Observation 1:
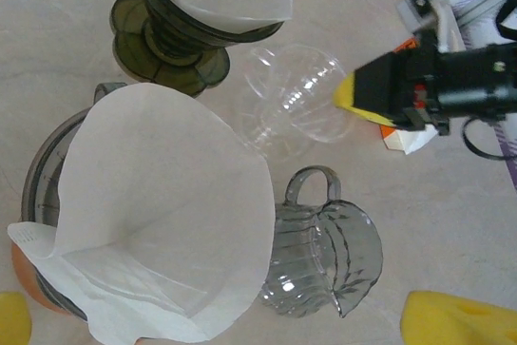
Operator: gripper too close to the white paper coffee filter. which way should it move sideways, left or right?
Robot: right
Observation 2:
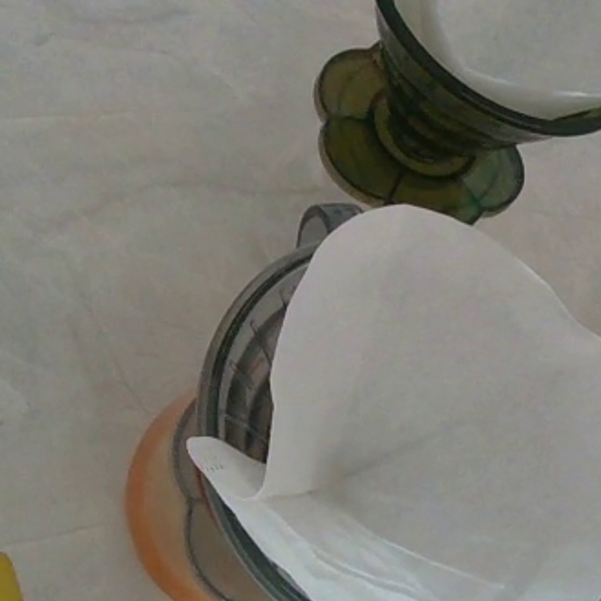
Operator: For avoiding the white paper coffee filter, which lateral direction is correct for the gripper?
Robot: left
